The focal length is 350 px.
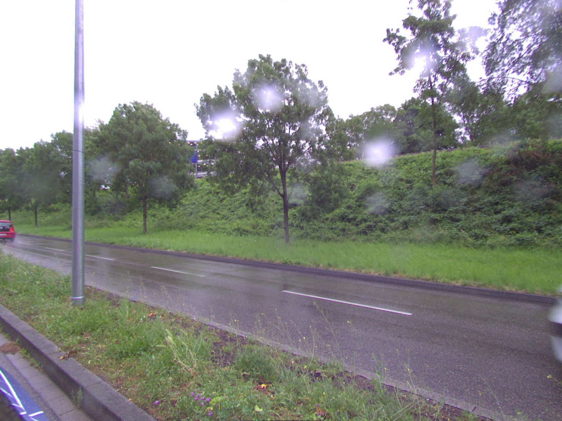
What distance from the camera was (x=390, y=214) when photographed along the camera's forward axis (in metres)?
19.9

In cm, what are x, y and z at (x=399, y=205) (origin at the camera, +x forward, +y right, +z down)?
(2016, 686, -27)

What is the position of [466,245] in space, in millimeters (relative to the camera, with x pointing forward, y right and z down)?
(14261, 7606, 1398)

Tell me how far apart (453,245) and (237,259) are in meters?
8.99

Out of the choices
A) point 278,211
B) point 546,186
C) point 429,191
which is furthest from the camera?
point 278,211

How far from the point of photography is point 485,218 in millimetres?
15513

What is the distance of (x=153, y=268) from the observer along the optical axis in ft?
38.5

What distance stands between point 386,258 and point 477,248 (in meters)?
4.49

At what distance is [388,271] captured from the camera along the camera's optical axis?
31.9 feet

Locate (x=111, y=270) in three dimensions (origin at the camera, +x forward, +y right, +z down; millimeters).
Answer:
(10911, -5252, 1798)

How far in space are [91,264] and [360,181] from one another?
659 inches

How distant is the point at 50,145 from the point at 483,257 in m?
40.5

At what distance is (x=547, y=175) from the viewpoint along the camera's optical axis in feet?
54.9

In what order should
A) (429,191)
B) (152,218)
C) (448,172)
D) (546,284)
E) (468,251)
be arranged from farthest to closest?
1. (152,218)
2. (448,172)
3. (429,191)
4. (468,251)
5. (546,284)

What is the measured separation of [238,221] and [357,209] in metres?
9.54

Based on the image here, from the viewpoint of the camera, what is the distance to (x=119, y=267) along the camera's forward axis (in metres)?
11.9

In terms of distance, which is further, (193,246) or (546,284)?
(193,246)

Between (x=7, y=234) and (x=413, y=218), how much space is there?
25228 mm

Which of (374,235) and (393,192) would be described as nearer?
(374,235)

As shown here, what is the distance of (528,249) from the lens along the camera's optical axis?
501 inches

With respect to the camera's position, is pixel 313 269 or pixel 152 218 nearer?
pixel 313 269

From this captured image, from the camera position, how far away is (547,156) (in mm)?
17518

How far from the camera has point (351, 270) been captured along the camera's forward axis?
10.5m
